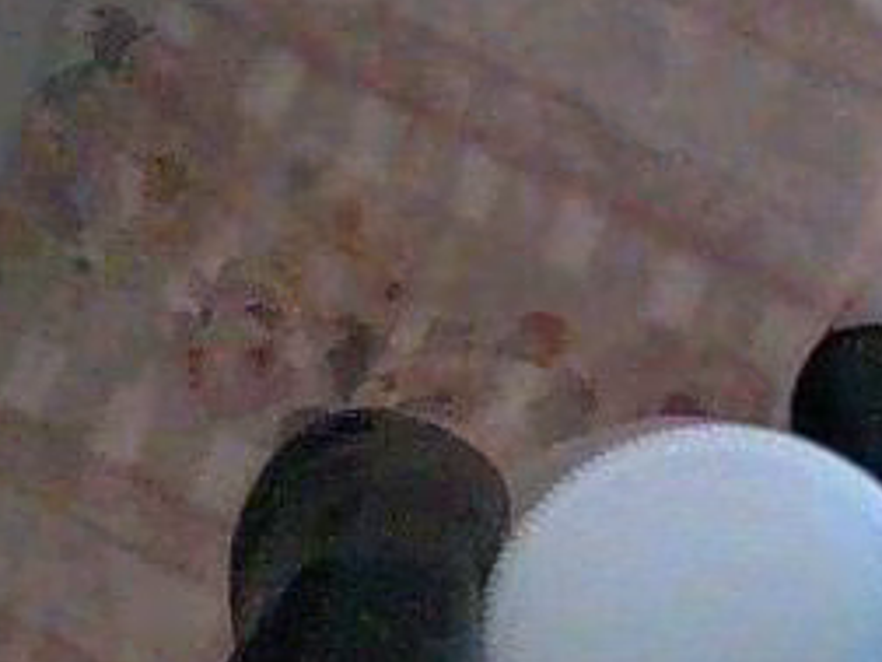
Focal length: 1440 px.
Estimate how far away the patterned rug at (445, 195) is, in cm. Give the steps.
Actual size ≈ 37.2 cm
Opposite edges: (66, 21), (801, 359)
Size in pixels = √((801 − 66)² + (359 − 21)²) = 809 px
Distance = focal length × actual size / size in pixels = 1440 × 37.2 / 809 = 66.2 cm
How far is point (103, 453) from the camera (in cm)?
68.7
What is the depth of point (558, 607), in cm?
8.0
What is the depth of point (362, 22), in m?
0.648
